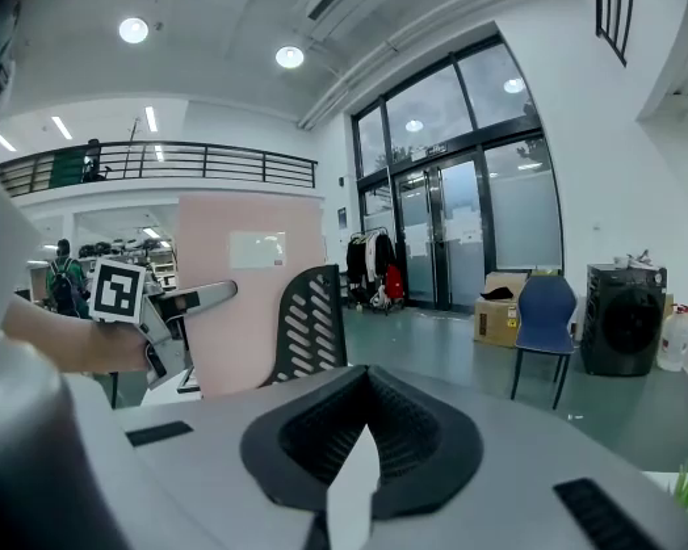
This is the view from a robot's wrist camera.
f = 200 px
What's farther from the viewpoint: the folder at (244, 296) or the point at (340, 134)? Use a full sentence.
For the folder at (244, 296) versus the point at (340, 134), the deeper object is the point at (340, 134).

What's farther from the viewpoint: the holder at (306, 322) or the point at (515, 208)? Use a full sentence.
For the holder at (306, 322) versus the point at (515, 208), the deeper object is the point at (515, 208).

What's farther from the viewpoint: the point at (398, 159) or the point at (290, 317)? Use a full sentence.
For the point at (398, 159) versus the point at (290, 317), the deeper object is the point at (398, 159).

